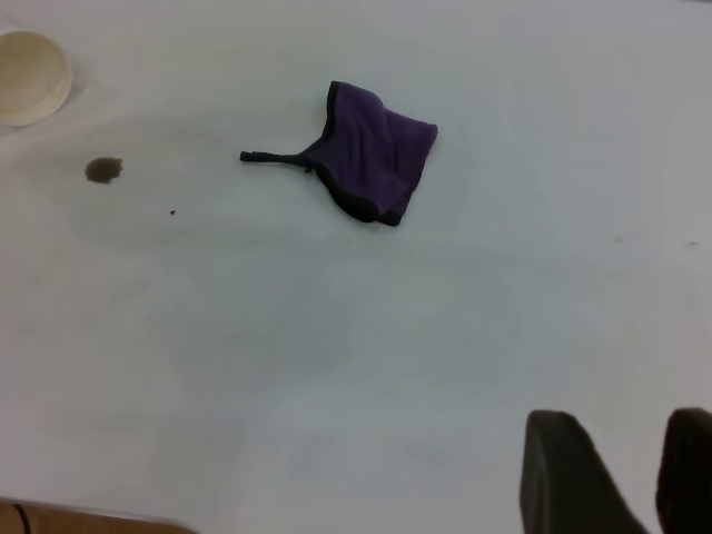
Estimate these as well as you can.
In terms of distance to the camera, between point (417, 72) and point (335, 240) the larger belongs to point (417, 72).
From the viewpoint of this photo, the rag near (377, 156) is 0.610 metres away.
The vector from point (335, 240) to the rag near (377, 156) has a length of 0.094 metres.
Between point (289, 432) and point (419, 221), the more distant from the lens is point (419, 221).
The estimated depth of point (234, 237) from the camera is 0.576 metres.
